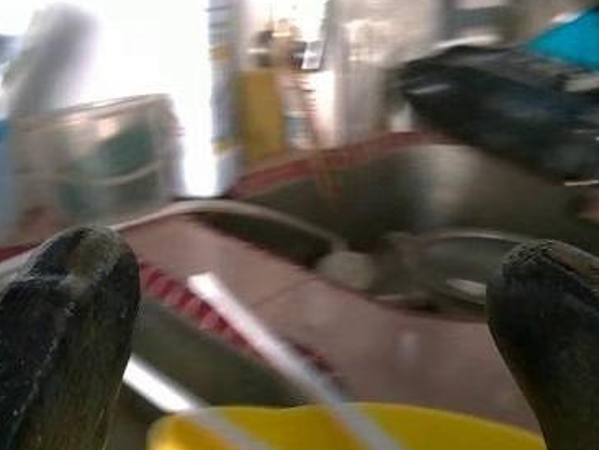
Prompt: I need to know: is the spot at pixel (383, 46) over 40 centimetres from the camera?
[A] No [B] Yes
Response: B

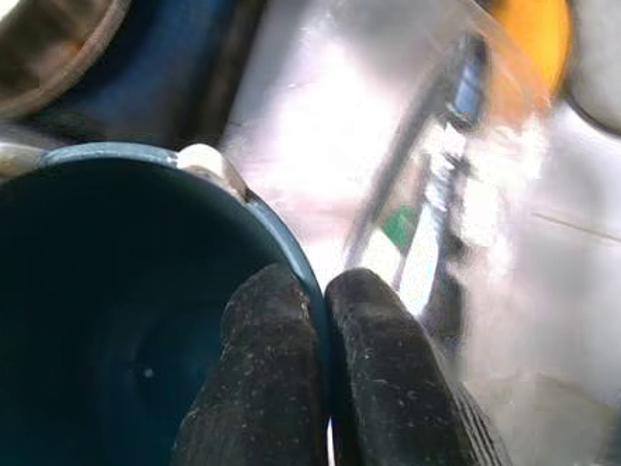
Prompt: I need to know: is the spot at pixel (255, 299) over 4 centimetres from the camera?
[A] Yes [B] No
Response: A

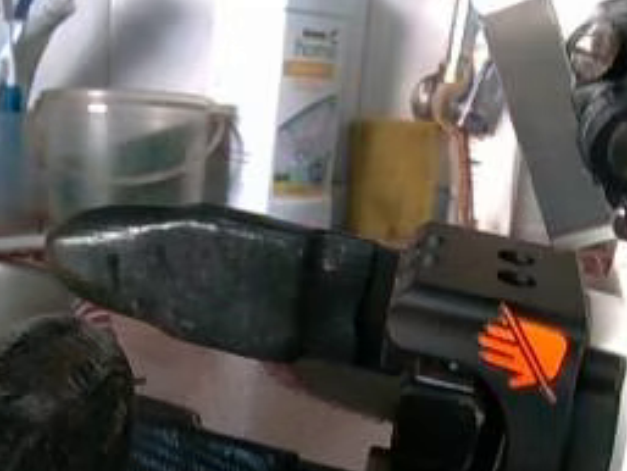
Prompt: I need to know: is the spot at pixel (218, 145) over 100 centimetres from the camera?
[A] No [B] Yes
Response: A

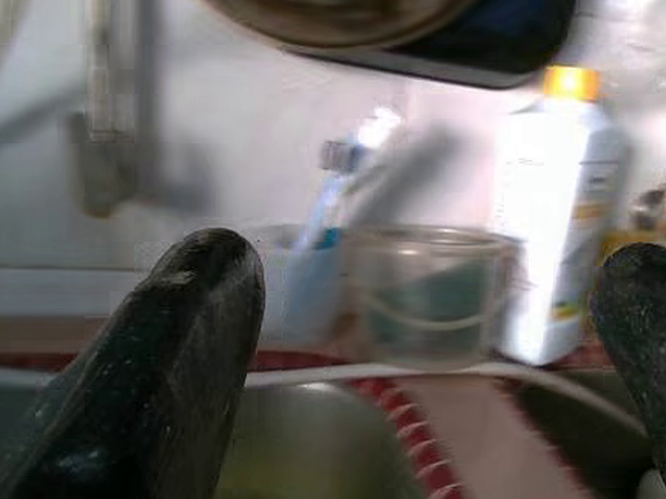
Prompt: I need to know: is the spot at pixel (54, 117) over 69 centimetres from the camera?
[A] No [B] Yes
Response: A

